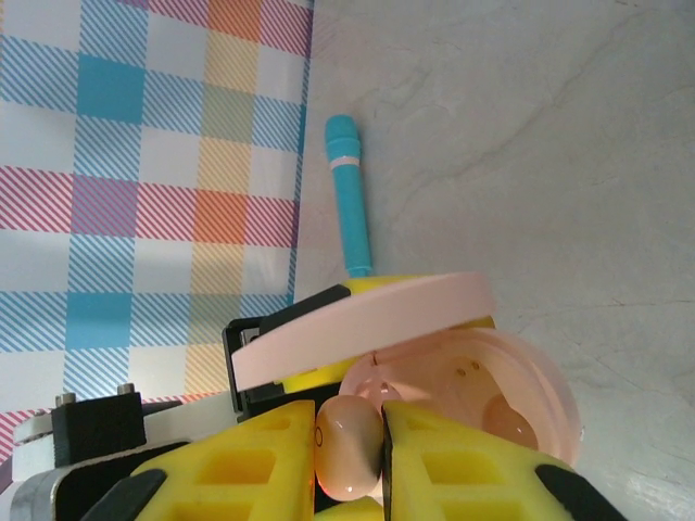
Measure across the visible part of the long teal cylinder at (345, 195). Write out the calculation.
Physical size ≈ 3.3 cm
Opposite edges: (336, 197), (363, 194)
Apparent size = √((363 - 336)² + (197 - 194)²) = 27 px
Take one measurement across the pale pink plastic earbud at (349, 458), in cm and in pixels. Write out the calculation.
Physical size ≈ 2.0 cm
Opposite edges: (349, 395), (349, 499)
Apparent size = 499 - 395 = 104 px
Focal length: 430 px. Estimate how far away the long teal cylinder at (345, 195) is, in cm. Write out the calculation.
Depth = focal length · physical size / apparent size = 430 · 3.3 / 27 = 52.6 cm
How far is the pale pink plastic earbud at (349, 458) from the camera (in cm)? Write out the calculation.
Depth = focal length · physical size / apparent size = 430 · 2.0 / 104 = 8.3 cm
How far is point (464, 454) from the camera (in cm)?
6.9
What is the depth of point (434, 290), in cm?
6.8
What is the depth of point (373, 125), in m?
0.530
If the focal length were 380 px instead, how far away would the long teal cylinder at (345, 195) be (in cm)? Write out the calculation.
Depth = focal length · physical size / apparent size = 380 · 3.3 / 27 = 46.4 cm
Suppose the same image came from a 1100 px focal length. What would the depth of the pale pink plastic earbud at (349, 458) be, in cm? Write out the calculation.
Depth = focal length · physical size / apparent size = 1100 · 2.0 / 104 = 21.2 cm
